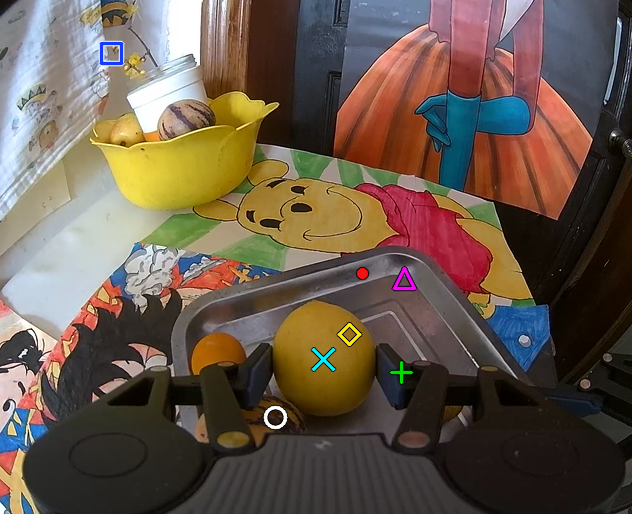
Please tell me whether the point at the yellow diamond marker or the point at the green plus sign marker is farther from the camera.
The point at the yellow diamond marker.
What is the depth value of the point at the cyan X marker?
0.13 m.
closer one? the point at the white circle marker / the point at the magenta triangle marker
The point at the white circle marker.
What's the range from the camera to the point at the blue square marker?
0.25 m.
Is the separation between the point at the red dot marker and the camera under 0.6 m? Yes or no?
Yes.
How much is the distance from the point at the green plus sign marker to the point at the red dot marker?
0.14 m.
